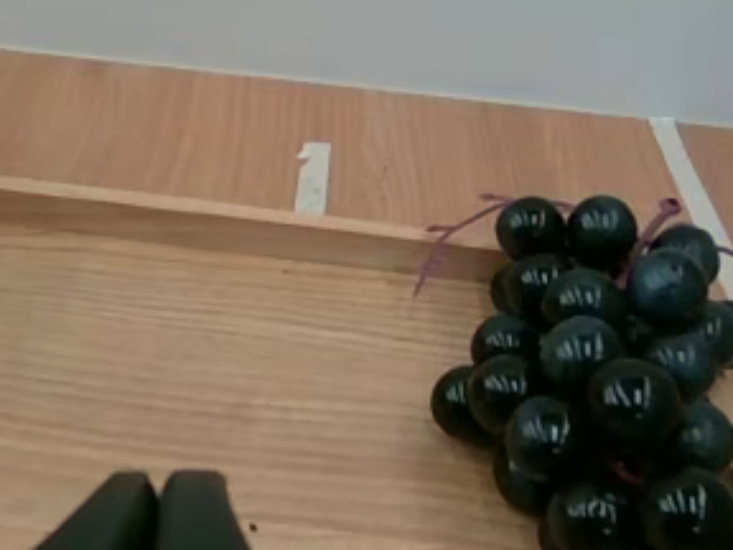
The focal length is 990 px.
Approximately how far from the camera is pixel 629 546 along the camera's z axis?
232 mm

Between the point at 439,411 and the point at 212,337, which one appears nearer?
the point at 439,411

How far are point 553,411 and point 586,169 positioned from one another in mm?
226

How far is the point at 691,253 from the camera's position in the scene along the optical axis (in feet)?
0.98

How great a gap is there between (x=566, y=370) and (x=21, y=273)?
7.19 inches

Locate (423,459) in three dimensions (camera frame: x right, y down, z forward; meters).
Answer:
(0.016, 0.052, 0.284)

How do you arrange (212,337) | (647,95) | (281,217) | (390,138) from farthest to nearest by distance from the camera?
1. (647,95)
2. (390,138)
3. (281,217)
4. (212,337)

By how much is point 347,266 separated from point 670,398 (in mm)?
142

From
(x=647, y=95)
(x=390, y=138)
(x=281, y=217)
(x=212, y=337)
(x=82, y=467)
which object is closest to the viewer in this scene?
(x=82, y=467)

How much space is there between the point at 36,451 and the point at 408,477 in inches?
4.05

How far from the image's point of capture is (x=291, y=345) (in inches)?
12.38

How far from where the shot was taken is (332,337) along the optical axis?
32.0cm

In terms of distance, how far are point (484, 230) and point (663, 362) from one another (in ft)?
0.47

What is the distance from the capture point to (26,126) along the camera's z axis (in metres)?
0.42

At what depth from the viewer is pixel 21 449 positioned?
26.6 cm

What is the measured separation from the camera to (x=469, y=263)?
0.35 m

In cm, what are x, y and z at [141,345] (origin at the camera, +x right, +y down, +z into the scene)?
(-7.1, 2.2, 30.5)

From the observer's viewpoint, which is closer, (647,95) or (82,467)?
(82,467)

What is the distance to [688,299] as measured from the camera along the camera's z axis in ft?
0.89

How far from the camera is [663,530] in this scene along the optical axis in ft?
0.73

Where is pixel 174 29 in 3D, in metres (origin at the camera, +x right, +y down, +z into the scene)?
(-0.093, -0.118, 0.466)

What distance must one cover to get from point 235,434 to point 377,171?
0.17 meters
